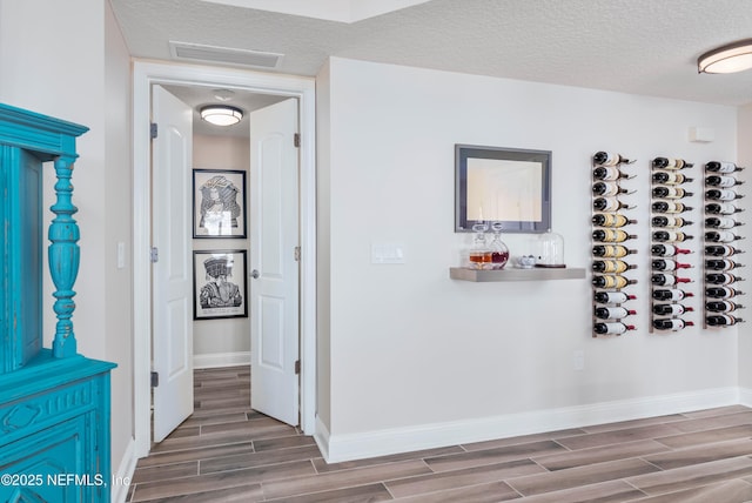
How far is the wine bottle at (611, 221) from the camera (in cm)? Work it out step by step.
Edges: (591, 220), (636, 220)
Physical size ≈ 30.5 cm
Size in the image = 636 - 591 = 45 px
Focal length ≈ 480 px
Distance from the camera = focal length · physical size / size in the image = 480 · 30.5 / 45 = 325.3 cm
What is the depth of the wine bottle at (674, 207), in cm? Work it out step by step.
Edges: (651, 206), (692, 208)
Physical size ≈ 29.6 cm
Size in the image = √((692 - 651)² + (208 - 206)²) = 41 px
Distance from the camera = focal length · physical size / size in the image = 480 · 29.6 / 41 = 346.5 cm
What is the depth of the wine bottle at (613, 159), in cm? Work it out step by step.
Edges: (591, 159), (634, 160)
Physical size ≈ 29.2 cm
Size in the image = √((634 - 591)² + (160 - 159)²) = 43 px
Distance from the camera = focal length · physical size / size in the image = 480 · 29.2 / 43 = 326.0 cm
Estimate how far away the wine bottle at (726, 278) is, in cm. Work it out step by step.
Edges: (704, 278), (743, 278)
Physical size ≈ 29.4 cm
Size in the image = 743 - 704 = 39 px
Distance from the camera = focal length · physical size / size in the image = 480 · 29.4 / 39 = 361.8 cm
